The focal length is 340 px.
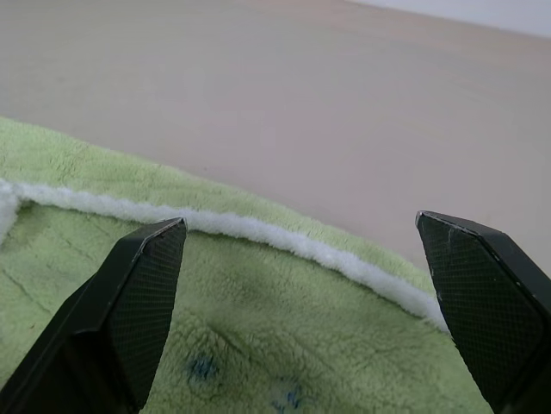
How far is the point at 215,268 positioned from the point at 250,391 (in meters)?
0.05

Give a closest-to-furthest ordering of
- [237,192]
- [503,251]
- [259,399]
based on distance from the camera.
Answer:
[503,251], [259,399], [237,192]

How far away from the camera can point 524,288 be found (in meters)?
0.06

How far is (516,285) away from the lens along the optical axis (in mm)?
63

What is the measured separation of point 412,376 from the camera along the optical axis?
0.11m

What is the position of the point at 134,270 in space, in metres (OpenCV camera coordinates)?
(-0.027, 0.013, 0.067)

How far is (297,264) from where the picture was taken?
13.7 cm

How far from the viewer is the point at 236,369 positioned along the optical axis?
10.8cm

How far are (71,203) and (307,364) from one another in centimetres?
12.2

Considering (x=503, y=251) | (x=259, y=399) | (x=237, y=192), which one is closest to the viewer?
(x=503, y=251)

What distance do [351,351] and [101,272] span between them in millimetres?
84

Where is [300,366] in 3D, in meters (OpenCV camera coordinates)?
(0.009, 0.052, 0.109)

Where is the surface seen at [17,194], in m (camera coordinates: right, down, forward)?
(-0.116, -0.006, 0.154)

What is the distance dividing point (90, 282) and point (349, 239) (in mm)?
100

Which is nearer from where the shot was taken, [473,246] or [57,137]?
[473,246]

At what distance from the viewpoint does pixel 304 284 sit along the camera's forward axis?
0.13 m

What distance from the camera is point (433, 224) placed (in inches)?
3.68

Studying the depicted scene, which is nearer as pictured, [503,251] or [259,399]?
[503,251]

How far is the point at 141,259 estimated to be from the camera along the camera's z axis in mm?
70

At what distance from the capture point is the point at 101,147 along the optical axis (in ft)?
0.60

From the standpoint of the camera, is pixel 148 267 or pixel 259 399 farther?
pixel 259 399
